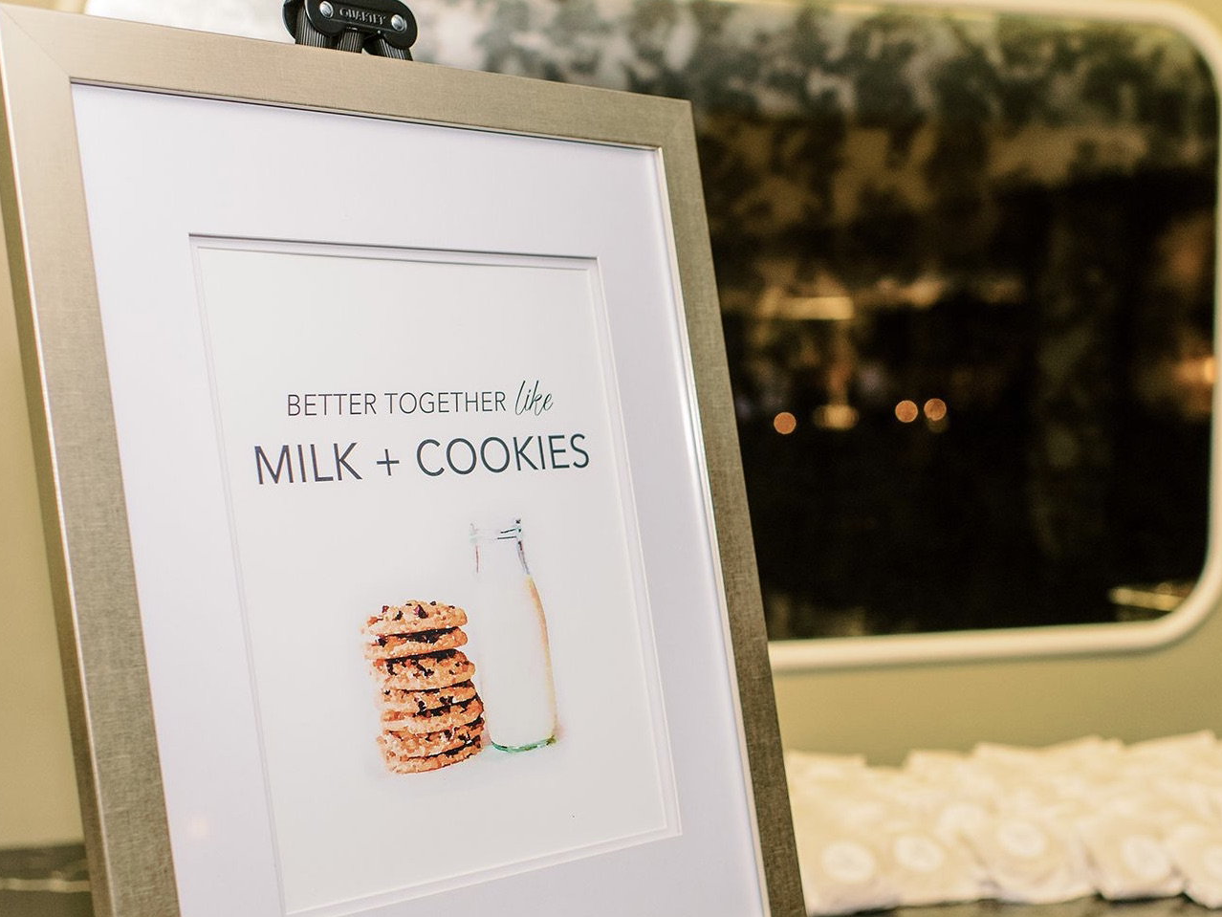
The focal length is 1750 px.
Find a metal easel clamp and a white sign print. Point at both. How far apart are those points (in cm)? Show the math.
Metal easel clamp: at (351, 21), depth ≈ 100.2 cm
White sign print: at (434, 567), depth ≈ 98.1 cm
Gap across the image ≈ 31.6 cm
Depth gap = 100.2 - 98.1 = 2.1 cm
Distance = √(gap across the image² + depth gap²) = √(31.6² + 2.1²) = 31.7 cm
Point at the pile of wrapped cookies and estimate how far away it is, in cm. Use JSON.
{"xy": [1077, 824], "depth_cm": 154.8}
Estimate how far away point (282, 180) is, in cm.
95.2
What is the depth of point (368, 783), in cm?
95.3
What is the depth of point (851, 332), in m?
1.757
